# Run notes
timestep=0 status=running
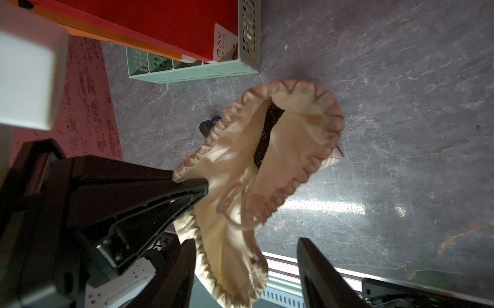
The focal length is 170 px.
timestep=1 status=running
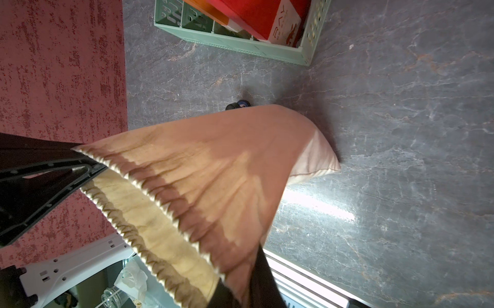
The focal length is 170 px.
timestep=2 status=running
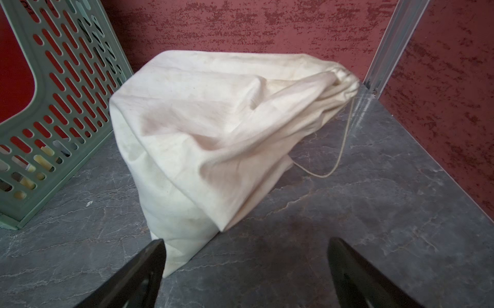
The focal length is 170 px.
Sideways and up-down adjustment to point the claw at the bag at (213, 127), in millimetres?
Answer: Left 23mm / up 45mm.
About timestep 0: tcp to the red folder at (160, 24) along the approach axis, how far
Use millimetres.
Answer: 209mm.
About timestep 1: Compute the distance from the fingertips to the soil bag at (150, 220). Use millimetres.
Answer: 86mm.
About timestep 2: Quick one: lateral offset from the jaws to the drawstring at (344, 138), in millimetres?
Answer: Right 154mm.
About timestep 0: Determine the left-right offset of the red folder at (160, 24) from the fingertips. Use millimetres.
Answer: Left 111mm.
